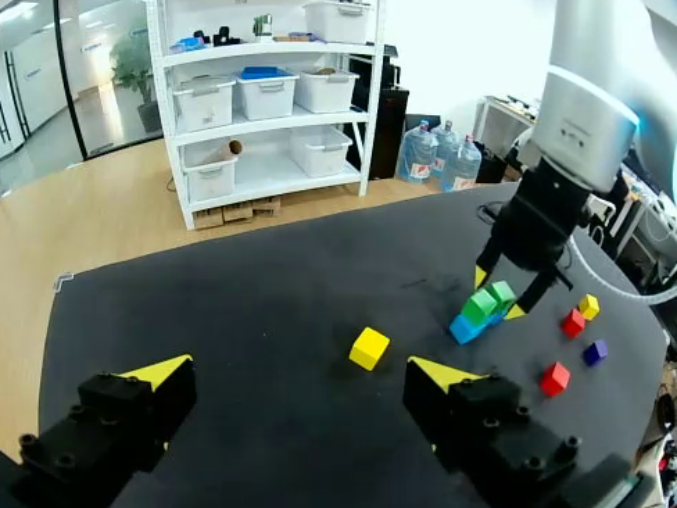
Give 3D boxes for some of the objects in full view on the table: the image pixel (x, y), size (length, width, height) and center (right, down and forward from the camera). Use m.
1. yellow cube: [371, 344]; [0.033, 0.031, 0.030]; [0.034, 0.105, 0.305] m
2. light blue block: [462, 329]; [0.041, 0.019, 0.030]; [0.161, 0.097, 0.335] m

